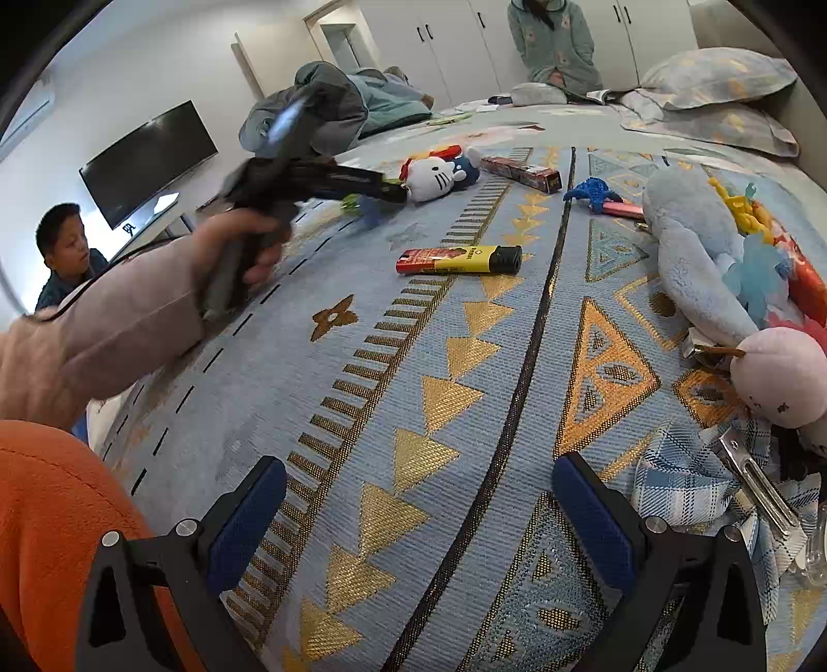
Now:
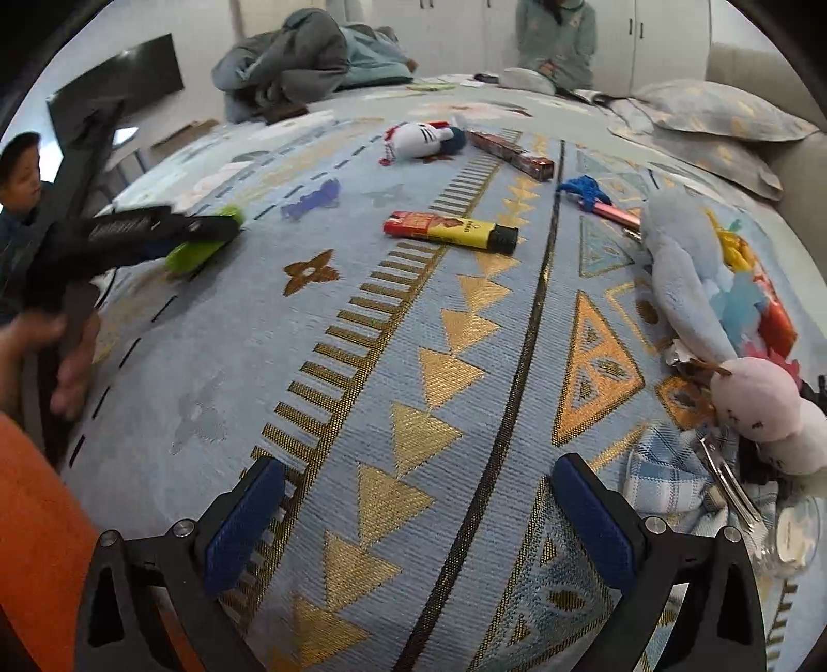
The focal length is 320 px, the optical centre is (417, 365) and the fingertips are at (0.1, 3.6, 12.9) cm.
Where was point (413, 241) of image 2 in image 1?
[423, 276]
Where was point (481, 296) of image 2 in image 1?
[484, 320]
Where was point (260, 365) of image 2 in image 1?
[288, 402]
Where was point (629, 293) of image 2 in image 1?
[641, 289]
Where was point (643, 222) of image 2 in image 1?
[645, 209]
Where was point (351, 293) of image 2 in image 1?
[367, 332]
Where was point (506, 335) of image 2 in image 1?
[507, 354]
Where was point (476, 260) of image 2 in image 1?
[482, 285]
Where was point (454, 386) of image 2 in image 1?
[453, 410]
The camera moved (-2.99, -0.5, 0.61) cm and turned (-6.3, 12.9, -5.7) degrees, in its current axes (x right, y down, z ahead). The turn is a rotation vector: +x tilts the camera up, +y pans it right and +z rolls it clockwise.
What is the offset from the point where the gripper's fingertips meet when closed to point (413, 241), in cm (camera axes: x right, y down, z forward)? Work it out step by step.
In image 1: (423, 276)
Lens distortion: small
With the camera's turn undone = (423, 276) rotated by (6.3, -12.9, 5.7) degrees = (360, 232)
Shift in x = 360 - 413 = -53 px
Pixels from centre = 360 - 417 = -57 px
Depth = (focal length * move right - pixels from centre * move ahead) / shift = (320 * (-2.99) - (-57) * 0.61) / (-53) = (-956.8 - (-34.77)) / (-53) = -922.03 / (-53) = 17.4 cm
Right of the camera ≈ -0.2 cm
Down from the camera ≈ -7.2 cm
Offset = (right, down, depth) - fingertips = (-0.2, -7.2, 17.4) - (0.1, 3.6, 12.9) = (-0.3, -10.8, 4.5) cm
Between the fingers? no
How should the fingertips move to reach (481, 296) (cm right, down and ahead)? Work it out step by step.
In image 1: (484, 320)
Lens distortion: small
With the camera's turn undone = (484, 320) rotated by (6.3, -12.9, 5.7) degrees = (418, 288)
Shift in x = 418 - 481 = -63 px
Pixels from centre = 418 - 417 = 1 px
Depth = (focal length * move right - pixels from centre * move ahead) / shift = (320 * (-2.99) - 1 * 0.61) / (-63) = (-956.8 - 0.61) / (-63) = -957.41 / (-63) = 15.2 cm
Right of the camera ≈ 3.2 cm
Down from the camera ≈ -3.4 cm
Offset = (right, down, depth) - fingertips = (3.2, -3.4, 15.2) - (0.1, 3.6, 12.9) = (3.1, -7.0, 2.3) cm
Between the fingers? no
